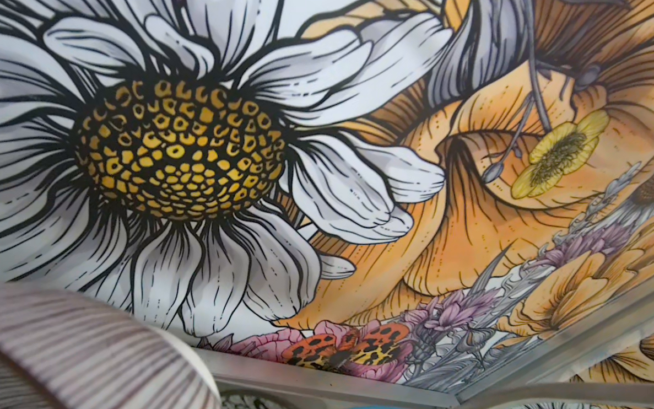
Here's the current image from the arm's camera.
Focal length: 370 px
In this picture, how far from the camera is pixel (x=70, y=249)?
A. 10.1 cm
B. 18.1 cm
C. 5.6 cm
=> B.
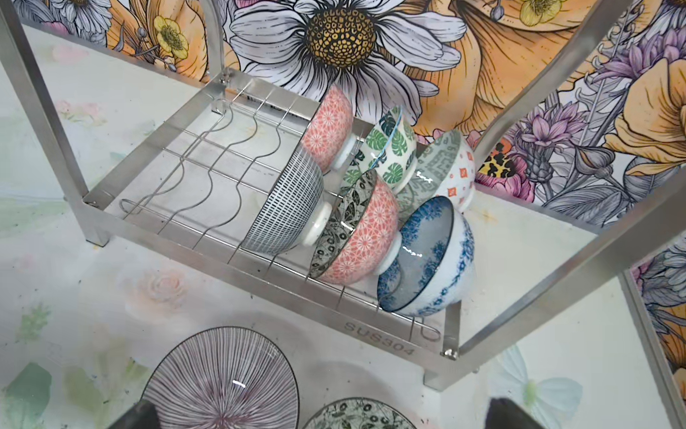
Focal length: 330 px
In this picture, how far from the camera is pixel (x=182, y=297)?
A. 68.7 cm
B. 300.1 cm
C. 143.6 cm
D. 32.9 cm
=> D.
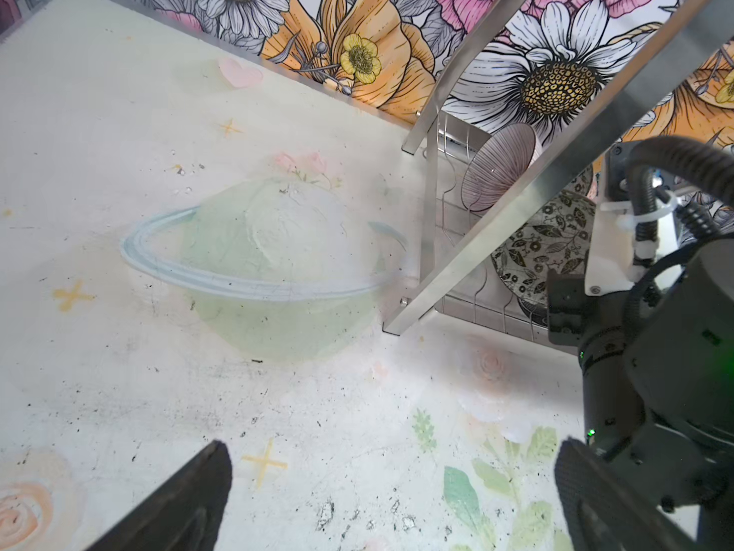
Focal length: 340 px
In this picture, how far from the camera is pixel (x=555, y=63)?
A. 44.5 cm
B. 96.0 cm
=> A.
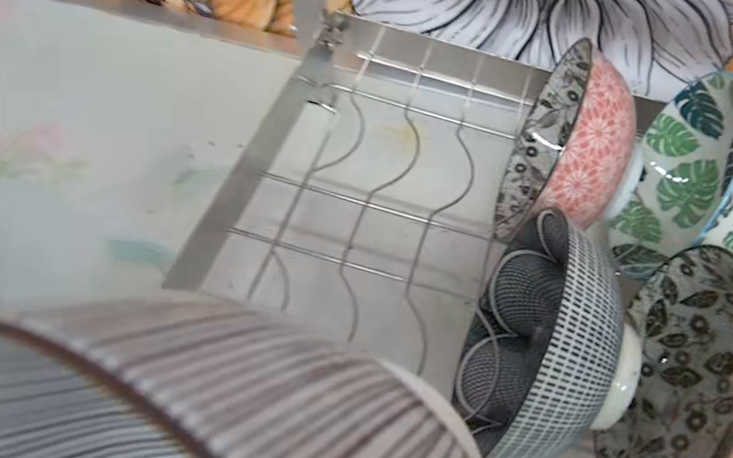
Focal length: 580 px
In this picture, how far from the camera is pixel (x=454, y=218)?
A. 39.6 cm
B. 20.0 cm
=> A.
